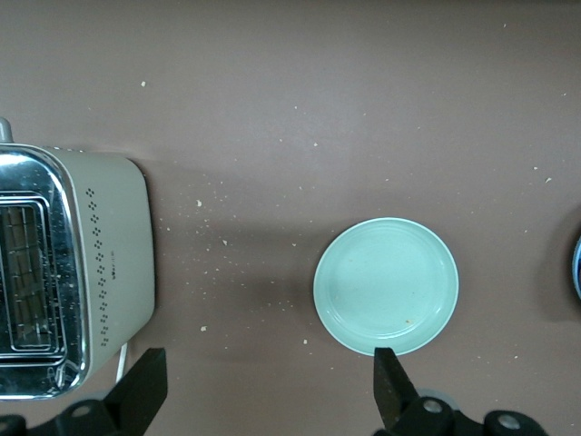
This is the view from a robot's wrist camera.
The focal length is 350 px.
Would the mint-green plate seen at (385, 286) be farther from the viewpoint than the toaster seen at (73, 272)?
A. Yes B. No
A.
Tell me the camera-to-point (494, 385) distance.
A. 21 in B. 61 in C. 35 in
A.
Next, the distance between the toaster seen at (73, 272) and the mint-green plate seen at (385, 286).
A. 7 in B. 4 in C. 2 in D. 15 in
D.
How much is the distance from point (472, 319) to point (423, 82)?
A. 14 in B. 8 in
A.
